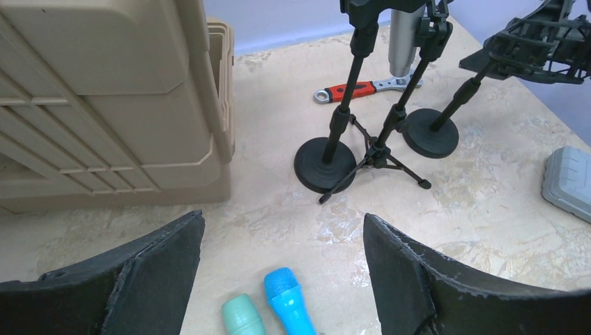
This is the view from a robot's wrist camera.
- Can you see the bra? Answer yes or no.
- No.
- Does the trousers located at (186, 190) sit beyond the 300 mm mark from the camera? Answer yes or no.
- Not in view.
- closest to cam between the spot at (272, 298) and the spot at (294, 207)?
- The spot at (272, 298).
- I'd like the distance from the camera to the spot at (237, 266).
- ~433 mm.
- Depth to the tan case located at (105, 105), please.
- ~162 mm.
